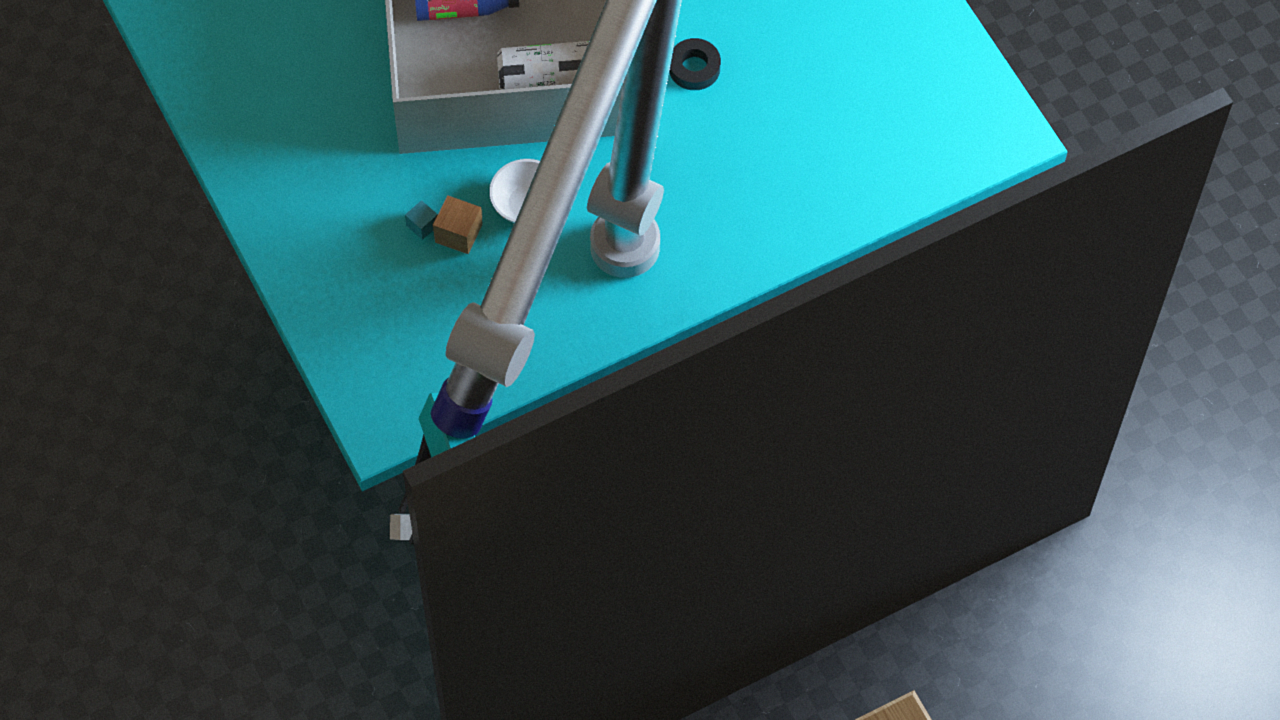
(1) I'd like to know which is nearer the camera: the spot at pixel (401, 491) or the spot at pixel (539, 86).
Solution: It looks like the spot at pixel (539, 86) is nearer.
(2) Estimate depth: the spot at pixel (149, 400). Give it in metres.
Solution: The depth is 4.27 m.
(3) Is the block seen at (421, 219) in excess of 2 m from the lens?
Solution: Yes.
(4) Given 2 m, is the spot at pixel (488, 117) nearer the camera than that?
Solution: No.
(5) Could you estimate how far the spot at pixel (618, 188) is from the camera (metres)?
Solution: It's roughly 3.46 m from the lens.
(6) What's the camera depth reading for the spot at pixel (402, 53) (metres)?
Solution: Somewhere near 3.73 m.
